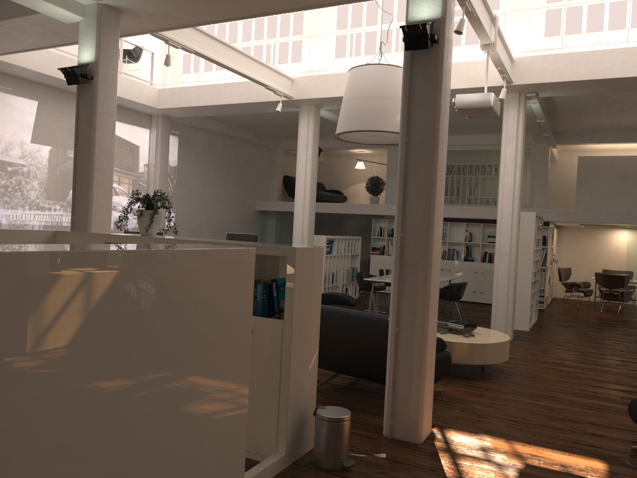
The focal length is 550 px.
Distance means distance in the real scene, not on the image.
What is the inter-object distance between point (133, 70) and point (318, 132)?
16.9ft

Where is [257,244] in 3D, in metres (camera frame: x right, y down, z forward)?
(-0.55, 0.05, 4.96)

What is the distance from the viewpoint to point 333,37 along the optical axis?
13.4 m

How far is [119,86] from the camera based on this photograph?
1318cm

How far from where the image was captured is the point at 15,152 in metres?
11.9

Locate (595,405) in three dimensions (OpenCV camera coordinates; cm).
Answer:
(355, 214, 708)

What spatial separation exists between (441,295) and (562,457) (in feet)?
24.2

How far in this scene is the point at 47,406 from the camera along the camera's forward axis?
8.65 ft

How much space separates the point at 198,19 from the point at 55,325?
6.41m

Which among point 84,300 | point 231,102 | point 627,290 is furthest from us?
point 627,290

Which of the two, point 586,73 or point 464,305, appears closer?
point 586,73

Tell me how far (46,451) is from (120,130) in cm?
1306

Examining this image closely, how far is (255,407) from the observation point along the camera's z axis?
489cm

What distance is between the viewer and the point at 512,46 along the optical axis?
37.6ft

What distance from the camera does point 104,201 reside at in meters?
7.77

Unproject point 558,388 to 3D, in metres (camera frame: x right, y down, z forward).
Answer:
(3.40, 2.11, 7.82)

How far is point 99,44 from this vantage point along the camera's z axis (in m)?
7.54

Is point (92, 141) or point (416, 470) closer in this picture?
point (416, 470)

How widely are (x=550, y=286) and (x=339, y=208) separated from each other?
7.49m

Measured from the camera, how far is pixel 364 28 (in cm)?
1305

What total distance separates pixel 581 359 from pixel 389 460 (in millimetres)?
6262

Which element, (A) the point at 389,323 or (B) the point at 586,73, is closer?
(A) the point at 389,323

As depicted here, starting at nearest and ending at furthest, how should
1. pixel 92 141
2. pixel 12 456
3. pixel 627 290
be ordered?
pixel 12 456
pixel 92 141
pixel 627 290
